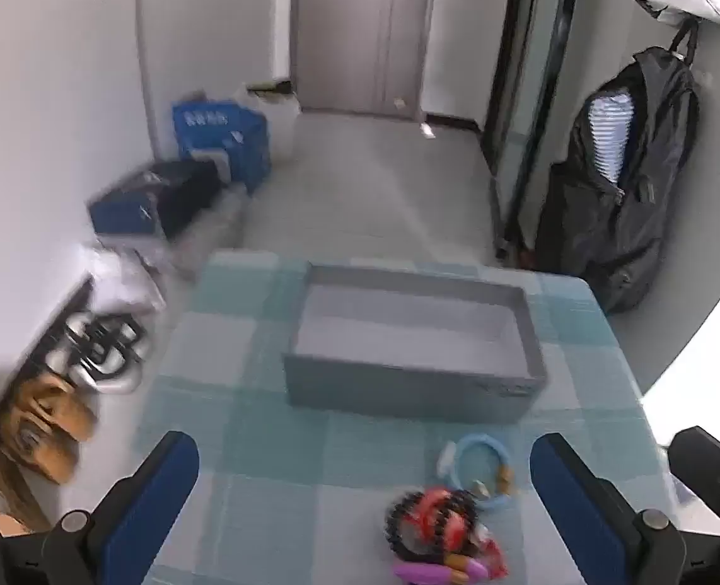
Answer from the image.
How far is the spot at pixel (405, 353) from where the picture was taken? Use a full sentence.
From the look of it, the spot at pixel (405, 353) is 12.7 inches from the camera.
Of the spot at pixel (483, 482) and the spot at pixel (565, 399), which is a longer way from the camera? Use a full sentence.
As for the spot at pixel (483, 482) and the spot at pixel (565, 399), the farther away is the spot at pixel (565, 399).
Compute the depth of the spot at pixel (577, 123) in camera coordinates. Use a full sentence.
The z-distance from the camera to the spot at pixel (577, 123) is 15.5 inches.
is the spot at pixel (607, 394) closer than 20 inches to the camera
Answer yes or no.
Yes.
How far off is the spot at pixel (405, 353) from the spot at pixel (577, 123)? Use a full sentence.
Measured point to point, the spot at pixel (577, 123) and the spot at pixel (405, 353) are 14.0 inches apart.
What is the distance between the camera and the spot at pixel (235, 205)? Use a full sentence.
The image puts the spot at pixel (235, 205) at a depth of 44.5 inches.
